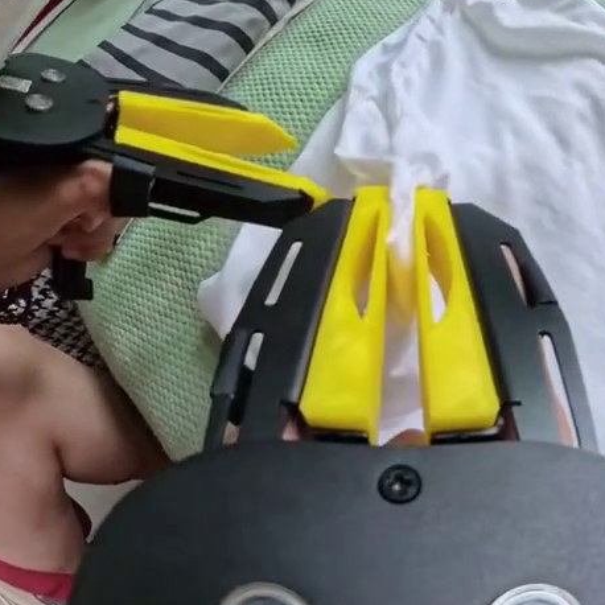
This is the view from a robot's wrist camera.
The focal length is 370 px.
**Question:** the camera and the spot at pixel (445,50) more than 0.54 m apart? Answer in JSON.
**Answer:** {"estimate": false}

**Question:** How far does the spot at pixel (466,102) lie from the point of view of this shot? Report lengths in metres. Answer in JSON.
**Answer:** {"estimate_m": 0.23}

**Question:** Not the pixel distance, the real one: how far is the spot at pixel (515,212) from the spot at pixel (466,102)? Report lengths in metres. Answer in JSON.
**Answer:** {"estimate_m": 0.10}

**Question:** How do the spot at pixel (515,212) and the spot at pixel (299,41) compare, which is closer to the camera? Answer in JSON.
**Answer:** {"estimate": "spot at pixel (515,212)"}

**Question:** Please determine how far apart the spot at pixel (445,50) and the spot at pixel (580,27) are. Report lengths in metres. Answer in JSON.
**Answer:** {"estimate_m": 0.12}

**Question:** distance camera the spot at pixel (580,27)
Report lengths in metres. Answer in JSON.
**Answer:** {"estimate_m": 0.17}

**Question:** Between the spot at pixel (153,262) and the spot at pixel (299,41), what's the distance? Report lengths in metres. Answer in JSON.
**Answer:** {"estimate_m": 0.26}

